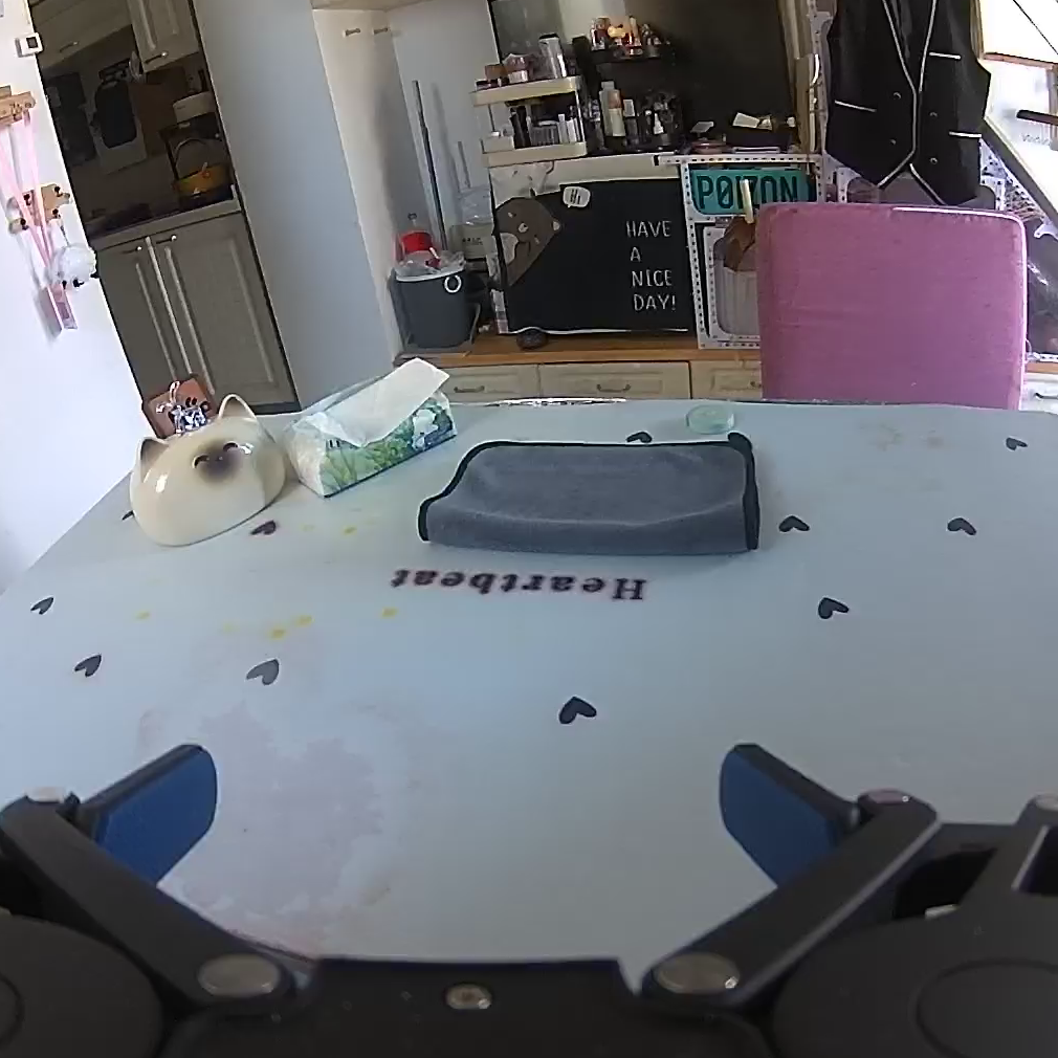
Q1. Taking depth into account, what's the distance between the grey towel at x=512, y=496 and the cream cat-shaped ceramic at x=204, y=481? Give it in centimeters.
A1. 32 cm

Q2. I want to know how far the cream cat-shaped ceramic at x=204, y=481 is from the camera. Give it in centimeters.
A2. 77 cm

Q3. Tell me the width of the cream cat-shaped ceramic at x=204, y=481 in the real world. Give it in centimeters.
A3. 11 cm

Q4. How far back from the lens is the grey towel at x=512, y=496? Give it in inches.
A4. 29 in

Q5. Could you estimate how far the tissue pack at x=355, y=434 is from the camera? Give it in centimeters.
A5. 81 cm

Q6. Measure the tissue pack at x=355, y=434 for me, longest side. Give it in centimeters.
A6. 18 cm

